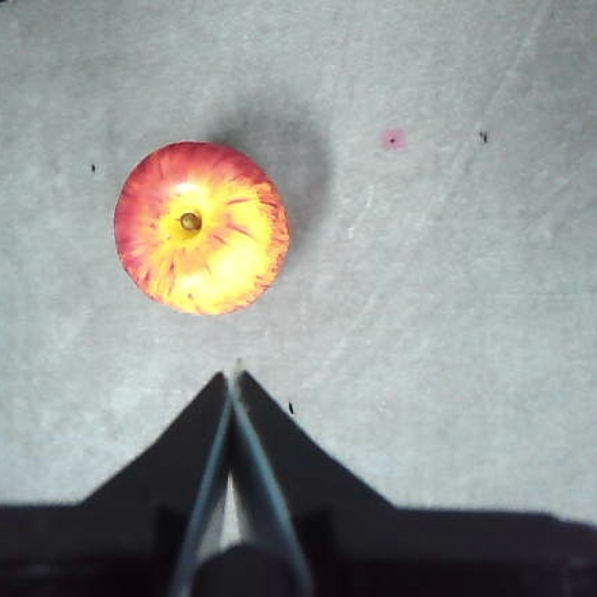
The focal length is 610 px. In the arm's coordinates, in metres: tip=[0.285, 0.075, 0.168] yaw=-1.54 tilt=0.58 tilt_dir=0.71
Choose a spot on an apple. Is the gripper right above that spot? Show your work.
Apple: at (200, 229)
Where the gripper would land: (365, 349)
Offset right in the image ≈ -0.055 m
Offset up in the image ≈ 0.050 m
Image right, in the arm's axes = (cos(yaw), sin(yaw)) = (cos(-1.54), sin(-1.54)) = (0.031, -1.000)
Image up, in the arm's axes = (-sin(yaw), cos(yaw)) = (1.000, 0.031)
Move = offset right · image right + offset up · image up = -0.055 · (0.031, -1.000) + 0.050 · (1.000, 0.031) = (0.048, 0.057) m
Goal = tip + move = (0.285, 0.075) + (0.048, 0.057) = (0.333, 0.132) m
Length of the move = √(0.048² + 0.057²) = 0.075 m
Lined up (within 0.02 m)? 0.075 ≥ 0.02, so no
